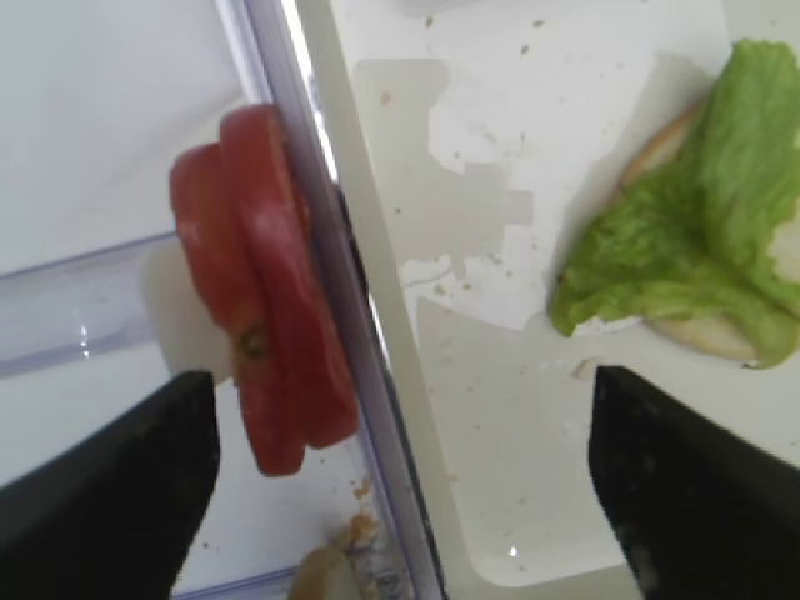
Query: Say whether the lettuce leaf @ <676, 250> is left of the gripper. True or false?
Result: false
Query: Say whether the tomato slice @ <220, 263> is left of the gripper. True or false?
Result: true
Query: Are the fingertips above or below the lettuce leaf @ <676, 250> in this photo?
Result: below
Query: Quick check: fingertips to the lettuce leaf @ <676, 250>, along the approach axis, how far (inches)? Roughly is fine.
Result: about 3 inches
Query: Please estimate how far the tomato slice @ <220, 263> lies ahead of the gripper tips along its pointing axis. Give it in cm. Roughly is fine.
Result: about 3 centimetres
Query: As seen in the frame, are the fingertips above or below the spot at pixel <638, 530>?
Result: above
